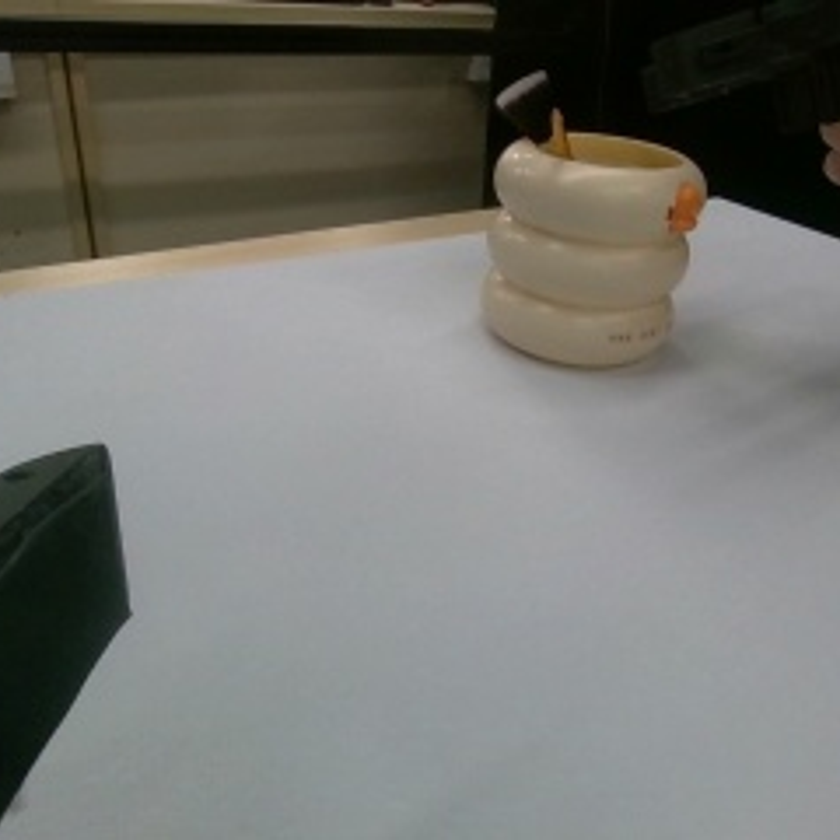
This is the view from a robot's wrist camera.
Query: Give your best guess for how wide the cream holder is.
[a] 8 inches [b] 38 inches [c] 18 inches [d] 4 inches
Result: [d]
Query: For this image, determine the depth of the thin brush.
[a] 8 inches [b] 14 inches
Result: [b]
Query: Please compute the straight-line distance between the thin brush near [526, 103] and the cream holder near [586, 243].
[a] 2 inches [b] 3 inches
Result: [b]
